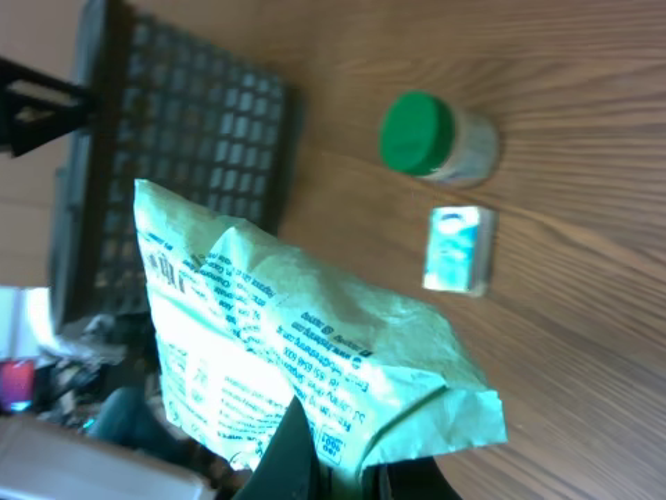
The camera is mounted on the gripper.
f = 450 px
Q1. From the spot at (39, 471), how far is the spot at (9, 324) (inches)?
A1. Around 131.2 in.

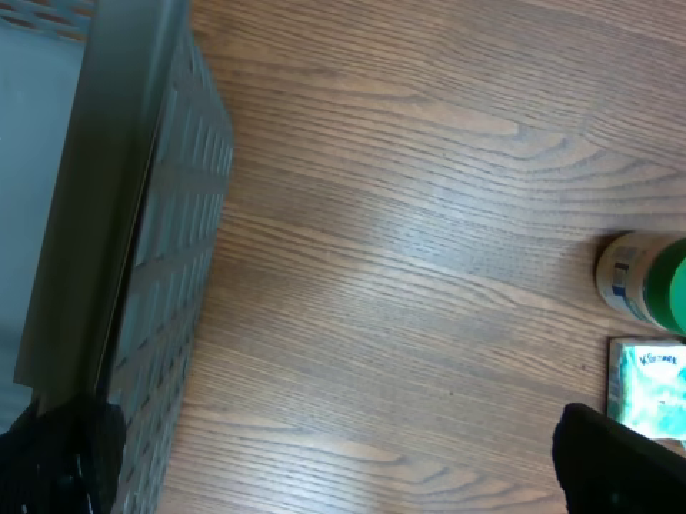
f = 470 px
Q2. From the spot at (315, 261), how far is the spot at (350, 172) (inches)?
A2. Around 3.0 in.

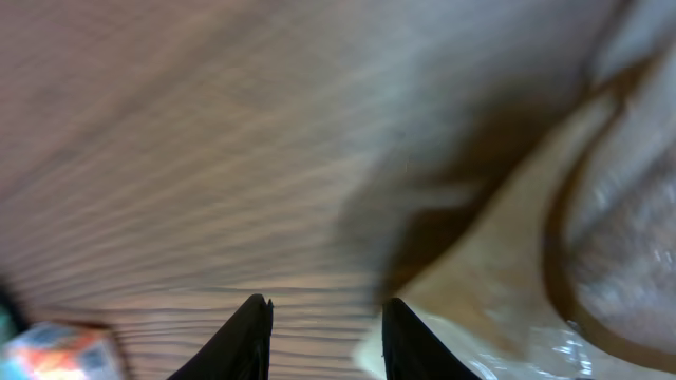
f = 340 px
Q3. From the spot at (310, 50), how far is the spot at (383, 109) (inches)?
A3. Around 1.4 in.

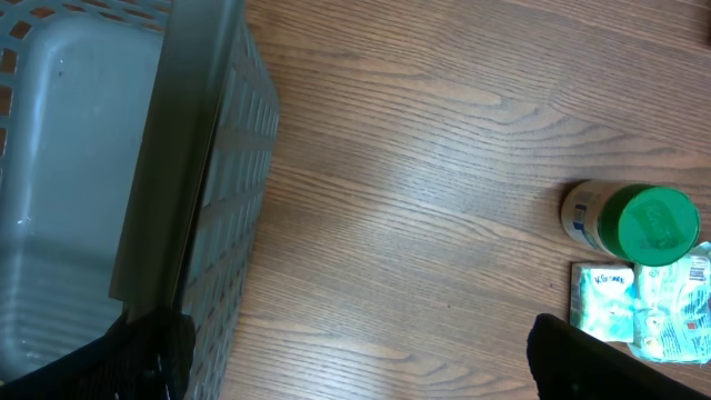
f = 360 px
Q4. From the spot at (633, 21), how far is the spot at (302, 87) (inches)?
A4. Around 13.1 in.

